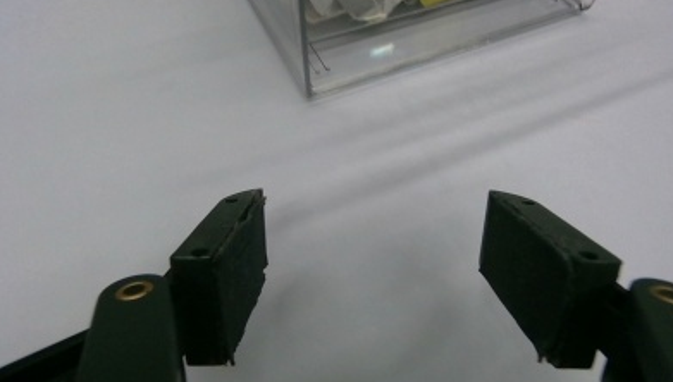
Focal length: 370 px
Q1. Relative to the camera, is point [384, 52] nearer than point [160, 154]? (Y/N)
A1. N

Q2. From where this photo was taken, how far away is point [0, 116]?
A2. Approximately 155 millimeters

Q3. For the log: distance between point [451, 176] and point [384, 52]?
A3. Approximately 73 millimeters

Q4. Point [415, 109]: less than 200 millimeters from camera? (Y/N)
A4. Y

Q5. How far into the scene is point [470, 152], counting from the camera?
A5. Approximately 146 millimeters

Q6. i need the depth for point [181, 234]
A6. Approximately 127 millimeters

